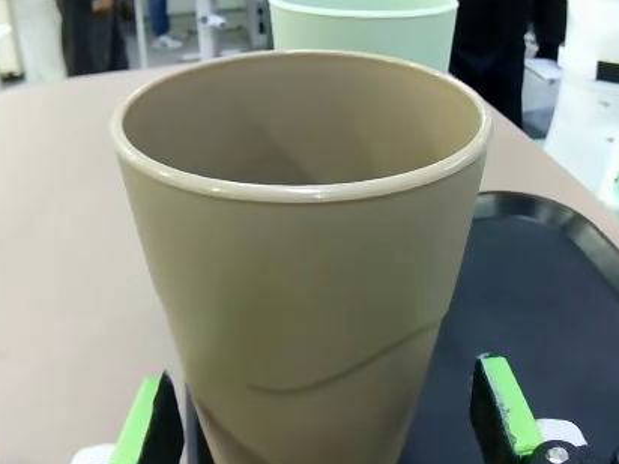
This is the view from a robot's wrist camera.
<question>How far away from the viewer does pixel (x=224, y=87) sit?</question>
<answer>Pixel (x=224, y=87) sits about 15.1 cm away.</answer>
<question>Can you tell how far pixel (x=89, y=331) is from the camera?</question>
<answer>Maybe 28.3 cm.</answer>
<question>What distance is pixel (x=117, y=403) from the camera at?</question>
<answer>Depth: 24.2 cm.</answer>
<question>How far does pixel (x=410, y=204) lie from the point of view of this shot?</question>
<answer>About 9.3 cm.</answer>
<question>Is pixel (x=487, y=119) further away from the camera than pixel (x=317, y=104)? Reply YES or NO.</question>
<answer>NO</answer>
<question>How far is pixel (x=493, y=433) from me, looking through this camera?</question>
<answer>Estimated at 11.2 cm.</answer>
